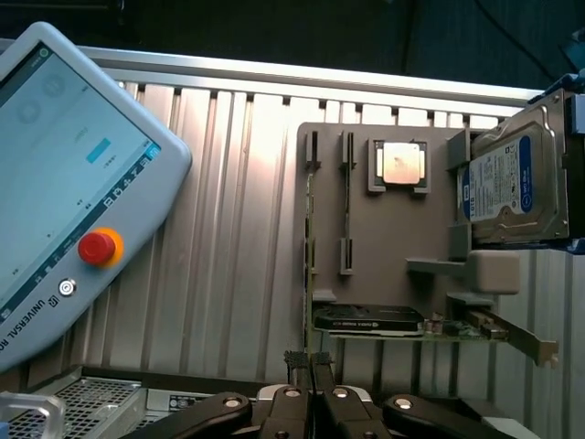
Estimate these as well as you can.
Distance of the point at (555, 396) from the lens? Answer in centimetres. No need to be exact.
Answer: 37 centimetres
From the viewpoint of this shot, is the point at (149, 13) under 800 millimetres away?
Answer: no
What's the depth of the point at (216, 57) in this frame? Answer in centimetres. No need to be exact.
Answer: 129 centimetres
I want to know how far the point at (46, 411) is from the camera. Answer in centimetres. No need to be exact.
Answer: 23 centimetres
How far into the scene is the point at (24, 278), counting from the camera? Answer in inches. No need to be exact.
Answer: 13 inches
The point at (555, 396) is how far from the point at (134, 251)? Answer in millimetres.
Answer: 455 millimetres
